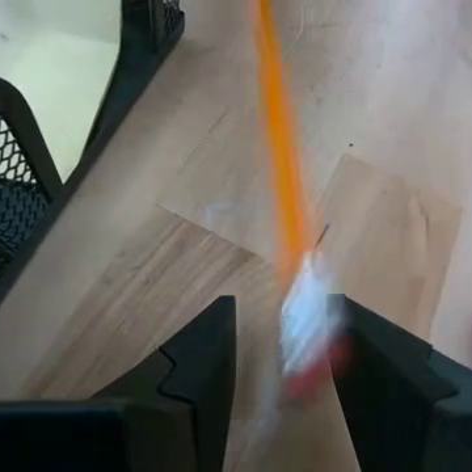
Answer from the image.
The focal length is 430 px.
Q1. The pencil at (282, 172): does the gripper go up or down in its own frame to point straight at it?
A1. up

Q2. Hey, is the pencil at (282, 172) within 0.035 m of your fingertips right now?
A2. nope

